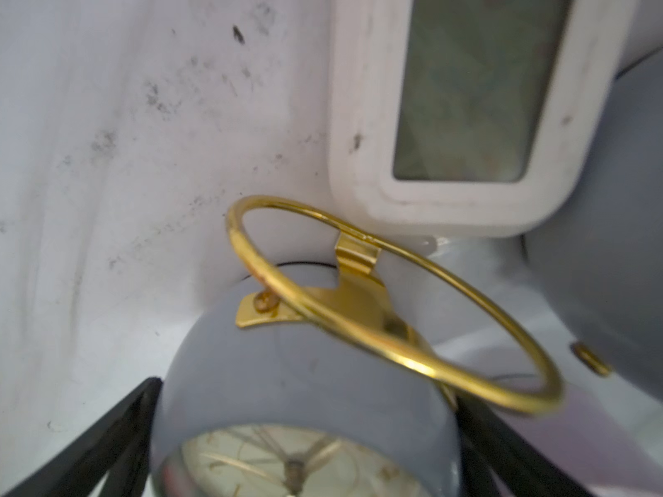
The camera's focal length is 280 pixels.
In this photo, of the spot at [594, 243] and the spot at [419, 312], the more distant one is the spot at [419, 312].
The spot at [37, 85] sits 7.8 cm from the camera.
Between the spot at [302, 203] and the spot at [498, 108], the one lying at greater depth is the spot at [302, 203].
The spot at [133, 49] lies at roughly 7.6 cm from the camera.
